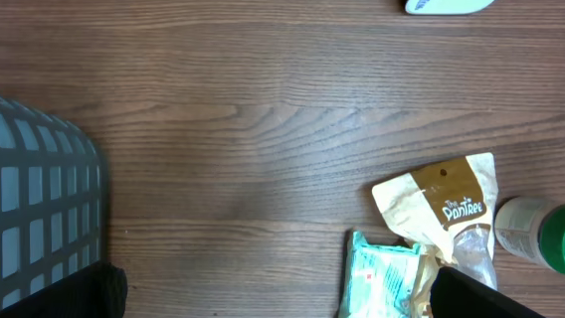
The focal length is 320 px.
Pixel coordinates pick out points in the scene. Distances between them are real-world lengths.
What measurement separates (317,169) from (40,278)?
0.25 meters

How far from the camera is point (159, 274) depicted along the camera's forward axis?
1.117ft

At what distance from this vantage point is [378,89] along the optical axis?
35.4 cm

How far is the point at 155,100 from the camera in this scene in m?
0.34

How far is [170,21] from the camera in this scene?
0.34 m

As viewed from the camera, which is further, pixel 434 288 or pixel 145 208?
pixel 145 208

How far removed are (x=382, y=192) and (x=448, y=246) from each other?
7.6 centimetres

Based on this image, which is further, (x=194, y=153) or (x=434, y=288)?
(x=194, y=153)

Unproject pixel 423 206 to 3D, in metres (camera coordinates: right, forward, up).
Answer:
(0.133, 0.307, -0.045)

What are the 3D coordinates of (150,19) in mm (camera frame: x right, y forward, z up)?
(-140, 340, 148)

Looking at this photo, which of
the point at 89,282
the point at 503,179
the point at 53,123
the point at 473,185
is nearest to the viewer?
the point at 89,282

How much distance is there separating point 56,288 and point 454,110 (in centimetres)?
38.3

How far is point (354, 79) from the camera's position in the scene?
1.155 ft

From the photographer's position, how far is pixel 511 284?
0.36 m

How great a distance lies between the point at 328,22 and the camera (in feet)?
1.15

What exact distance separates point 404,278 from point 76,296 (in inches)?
12.44

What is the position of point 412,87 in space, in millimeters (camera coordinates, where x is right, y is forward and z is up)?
(141, 356, 77)

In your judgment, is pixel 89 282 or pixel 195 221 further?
pixel 195 221

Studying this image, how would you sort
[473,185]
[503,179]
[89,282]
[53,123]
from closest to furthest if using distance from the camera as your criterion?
[89,282]
[53,123]
[473,185]
[503,179]

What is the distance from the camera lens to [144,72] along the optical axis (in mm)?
340

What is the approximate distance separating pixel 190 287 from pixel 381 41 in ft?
1.11

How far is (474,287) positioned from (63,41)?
409 mm

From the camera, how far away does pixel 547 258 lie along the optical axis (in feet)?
0.97
